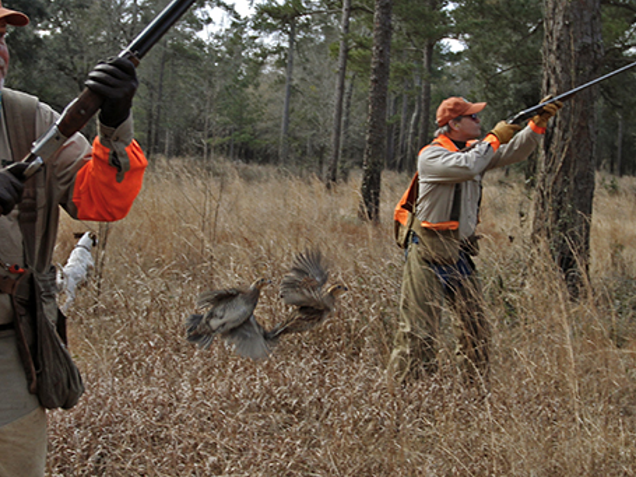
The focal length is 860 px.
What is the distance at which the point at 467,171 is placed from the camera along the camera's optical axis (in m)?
4.98

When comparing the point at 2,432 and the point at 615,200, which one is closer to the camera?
the point at 2,432

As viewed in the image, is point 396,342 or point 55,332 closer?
point 55,332

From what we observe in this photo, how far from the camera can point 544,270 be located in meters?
5.09

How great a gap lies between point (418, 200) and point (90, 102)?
10.9 ft

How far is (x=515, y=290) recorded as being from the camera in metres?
5.61

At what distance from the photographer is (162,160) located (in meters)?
12.0

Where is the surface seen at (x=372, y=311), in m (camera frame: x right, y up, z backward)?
(0.38, -0.51, -6.03)

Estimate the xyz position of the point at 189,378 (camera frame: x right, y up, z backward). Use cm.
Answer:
(-72, -78, -486)

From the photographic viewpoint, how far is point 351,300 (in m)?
6.20

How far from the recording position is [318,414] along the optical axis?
441cm

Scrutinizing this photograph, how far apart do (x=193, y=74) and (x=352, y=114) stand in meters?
15.9

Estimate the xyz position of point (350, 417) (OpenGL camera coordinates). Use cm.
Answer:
(16, -87, -420)

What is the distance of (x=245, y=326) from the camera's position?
541cm

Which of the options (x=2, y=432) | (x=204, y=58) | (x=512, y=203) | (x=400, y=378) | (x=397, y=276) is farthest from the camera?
(x=204, y=58)

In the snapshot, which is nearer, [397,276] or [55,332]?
[55,332]

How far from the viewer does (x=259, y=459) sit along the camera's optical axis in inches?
151

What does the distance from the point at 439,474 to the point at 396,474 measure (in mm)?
189

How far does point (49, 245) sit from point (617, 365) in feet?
10.2

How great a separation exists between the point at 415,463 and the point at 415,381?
1.12 metres

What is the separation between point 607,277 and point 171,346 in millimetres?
4050

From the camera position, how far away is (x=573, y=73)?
5875 mm

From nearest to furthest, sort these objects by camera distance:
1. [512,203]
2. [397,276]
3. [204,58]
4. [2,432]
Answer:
[2,432]
[397,276]
[512,203]
[204,58]
